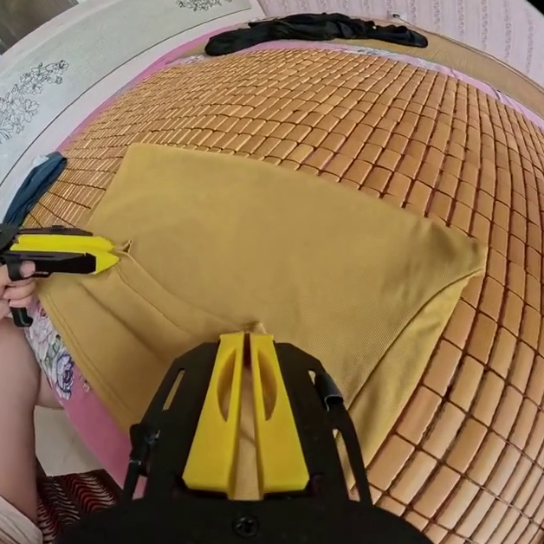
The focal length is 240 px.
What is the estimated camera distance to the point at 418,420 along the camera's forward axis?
0.146 meters

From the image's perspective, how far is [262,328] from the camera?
198 millimetres

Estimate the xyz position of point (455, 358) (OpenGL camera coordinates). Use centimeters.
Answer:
(15.5, -6.0, -16.3)

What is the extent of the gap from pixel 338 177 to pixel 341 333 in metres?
0.187

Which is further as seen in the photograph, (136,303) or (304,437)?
(136,303)

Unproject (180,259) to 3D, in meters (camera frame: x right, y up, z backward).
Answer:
(-0.098, 0.016, -0.255)

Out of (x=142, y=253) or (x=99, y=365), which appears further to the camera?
(x=142, y=253)

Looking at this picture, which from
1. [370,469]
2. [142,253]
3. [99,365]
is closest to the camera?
[370,469]

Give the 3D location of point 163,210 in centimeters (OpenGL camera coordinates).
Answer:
(-13.9, 8.7, -30.2)

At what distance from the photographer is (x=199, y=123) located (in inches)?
16.40

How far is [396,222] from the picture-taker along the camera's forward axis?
228 millimetres

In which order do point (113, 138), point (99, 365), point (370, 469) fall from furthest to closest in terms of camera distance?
1. point (113, 138)
2. point (99, 365)
3. point (370, 469)

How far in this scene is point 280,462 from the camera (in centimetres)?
5.3

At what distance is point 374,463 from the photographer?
0.445ft

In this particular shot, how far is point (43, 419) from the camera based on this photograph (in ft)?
2.481

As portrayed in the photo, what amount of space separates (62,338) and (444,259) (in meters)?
0.447

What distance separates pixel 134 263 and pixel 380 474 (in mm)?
328

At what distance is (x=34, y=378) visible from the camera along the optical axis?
11.41 inches

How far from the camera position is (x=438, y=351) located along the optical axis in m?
0.169

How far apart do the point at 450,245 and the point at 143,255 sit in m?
0.328

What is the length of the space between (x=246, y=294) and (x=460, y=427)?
21.8 cm

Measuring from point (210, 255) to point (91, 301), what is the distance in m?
0.169

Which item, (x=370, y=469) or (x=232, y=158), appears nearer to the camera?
(x=370, y=469)
